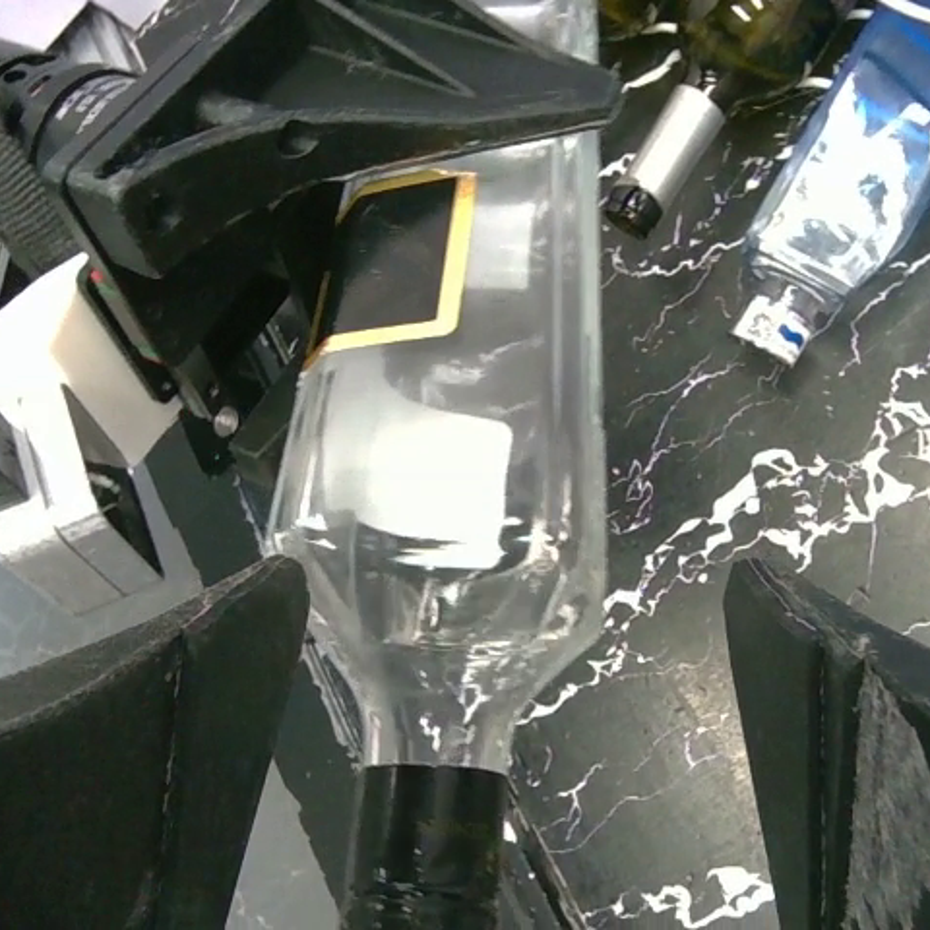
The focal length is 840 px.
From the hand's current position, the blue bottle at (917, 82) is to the right.
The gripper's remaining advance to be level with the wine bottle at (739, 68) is 31.6 cm.
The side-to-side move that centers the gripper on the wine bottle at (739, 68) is 9.6 cm right.
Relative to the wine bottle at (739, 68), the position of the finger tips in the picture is lower.
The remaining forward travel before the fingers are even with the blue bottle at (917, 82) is 25.9 cm.
